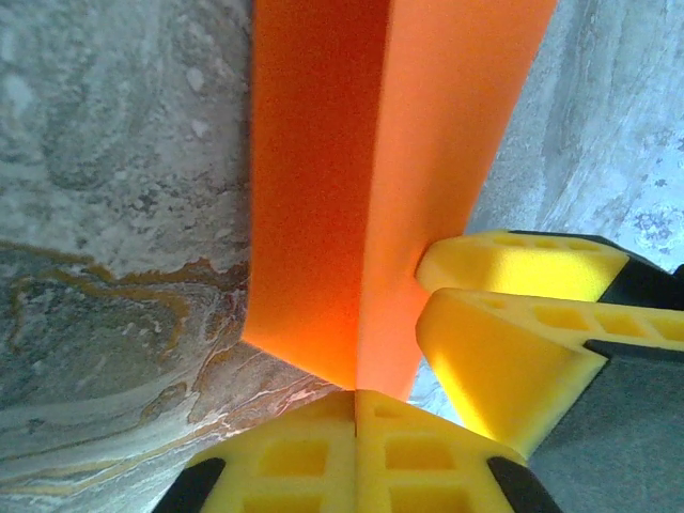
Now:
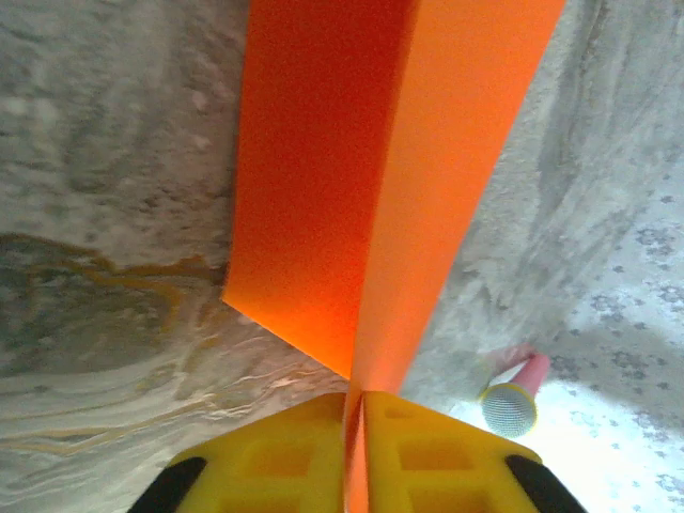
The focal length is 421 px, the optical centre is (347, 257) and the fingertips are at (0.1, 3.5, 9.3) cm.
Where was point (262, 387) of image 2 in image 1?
[279, 402]
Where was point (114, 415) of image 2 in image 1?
[122, 445]
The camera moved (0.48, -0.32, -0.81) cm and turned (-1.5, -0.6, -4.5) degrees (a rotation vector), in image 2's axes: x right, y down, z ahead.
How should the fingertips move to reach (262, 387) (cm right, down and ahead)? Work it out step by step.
Same point in image 1: (279, 402)
Lens distortion: small
With the camera's turn undone = (279, 402) rotated by (1.5, 0.6, 4.5) degrees = (273, 384)
Parallax in x = 273 − 262 = 11 px
Pixels from centre = 273 − 347 = -74 px
Depth = (focal length × move right − pixels from centre × move ahead) ÷ parallax = (421 × 0.48 − (-74) × (-0.81)) ÷ 11 = (202.08 − 59.94) ÷ 11 = 142.14 ÷ 11 = 12.9 cm
Right of the camera = (x − centre x) × depth ÷ focal length = (262 − 347) × 12.9 ÷ 421 = -2.6 cm
Down from the camera = (y − centre y) × depth ÷ focal length = (387 − 257) × 12.9 ÷ 421 = 4.0 cm
Offset = (right, down, depth) − fingertips = (-2.6, 4.0, 12.9) − (0.1, 3.5, 9.3) = (-2.7, 0.5, 3.6) cm
If I closed now, would that point be between the fingertips? no
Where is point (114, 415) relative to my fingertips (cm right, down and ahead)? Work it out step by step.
Same point in image 1: (122, 445)
Lens distortion: small
With the camera's turn undone = (122, 445) rotated by (1.5, 0.6, 4.5) degrees = (117, 413)
Parallax in x = 117 − 114 = 3 px, too small to triangulate
Depth ≈ 8.8 cm
Right of the camera = (x − centre x) × depth ÷ focal length = (114 − 347) × 8.8 ÷ 421 = -4.9 cm
Down from the camera = (y − centre y) × depth ÷ focal length = (415 − 257) × 8.8 ÷ 421 = 3.3 cm
Offset = (right, down, depth) − fingertips = (-4.9, 3.3, 8.8) − (0.1, 3.5, 9.3) = (-5.0, -0.2, -0.5) cm
If I closed now, would that point be between the fingertips? no
